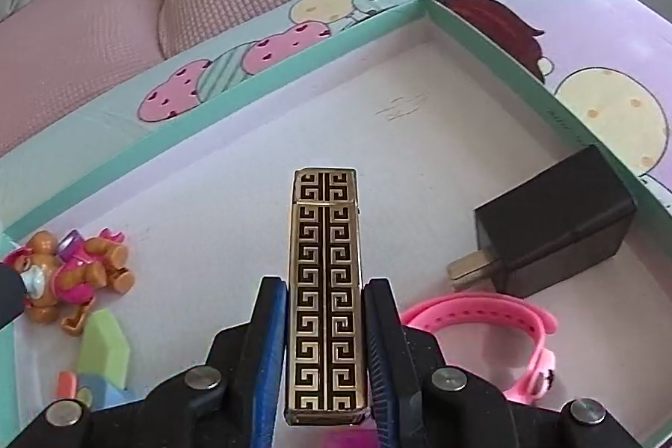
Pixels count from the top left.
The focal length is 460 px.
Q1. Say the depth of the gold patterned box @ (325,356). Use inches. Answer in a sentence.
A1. From where the picture was taken, the gold patterned box @ (325,356) is about 4.0 in away.

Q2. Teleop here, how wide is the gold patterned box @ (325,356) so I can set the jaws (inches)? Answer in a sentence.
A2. The true width of the gold patterned box @ (325,356) is 0.7 in.

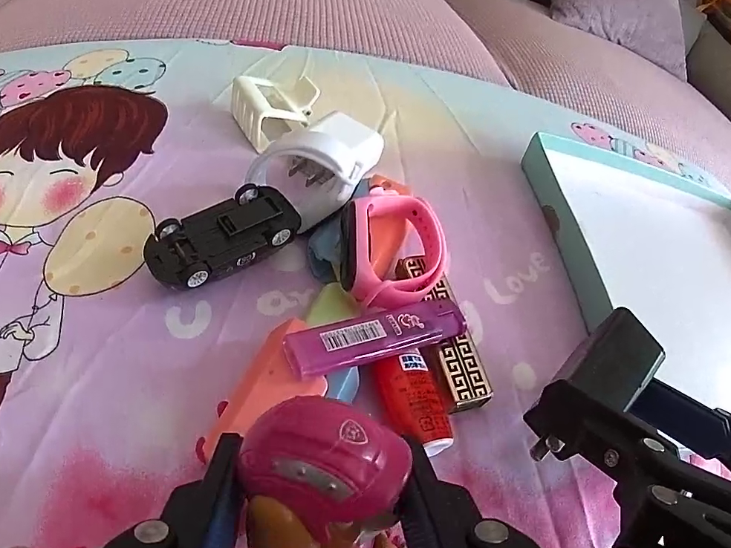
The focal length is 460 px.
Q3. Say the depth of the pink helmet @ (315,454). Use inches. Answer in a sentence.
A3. From where the picture was taken, the pink helmet @ (315,454) is about 3.5 in away.

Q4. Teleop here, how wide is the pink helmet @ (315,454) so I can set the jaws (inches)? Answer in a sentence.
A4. The true width of the pink helmet @ (315,454) is 1.4 in.

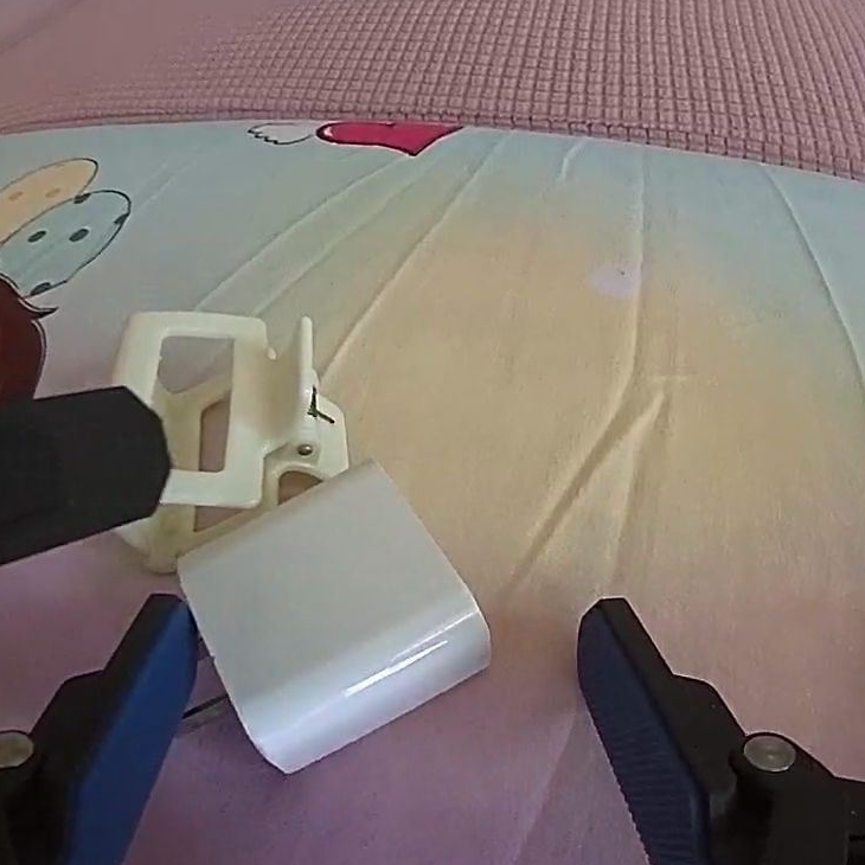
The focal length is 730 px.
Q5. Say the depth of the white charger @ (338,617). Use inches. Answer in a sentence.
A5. From where the picture was taken, the white charger @ (338,617) is about 4.5 in away.

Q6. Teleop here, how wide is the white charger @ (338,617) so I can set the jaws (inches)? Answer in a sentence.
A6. The true width of the white charger @ (338,617) is 1.6 in.

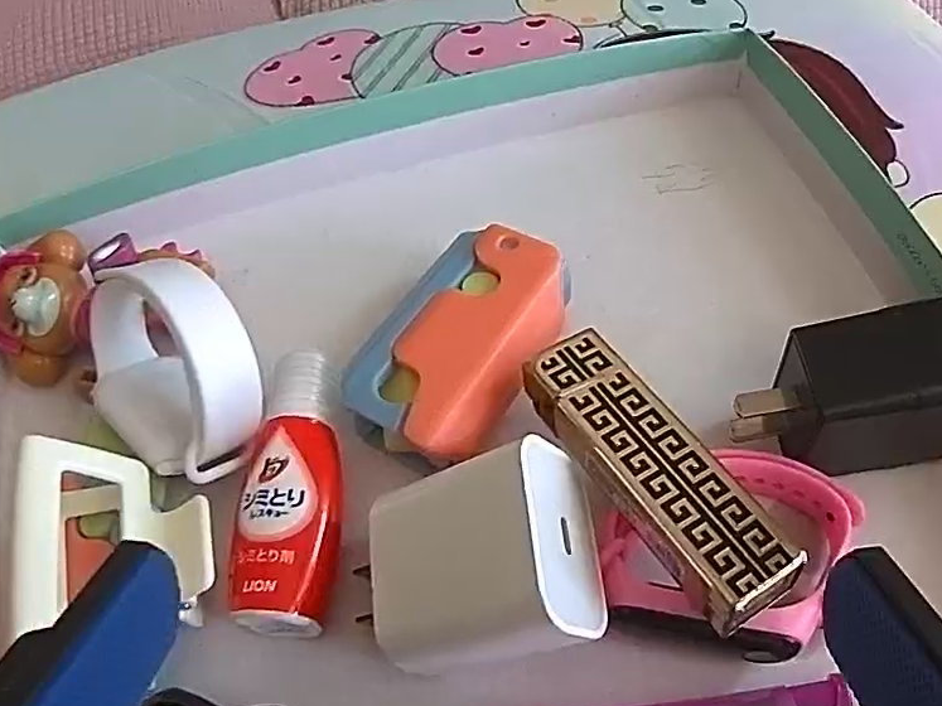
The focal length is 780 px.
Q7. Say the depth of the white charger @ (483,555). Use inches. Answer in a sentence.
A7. From where the picture was taken, the white charger @ (483,555) is about 5.8 in away.

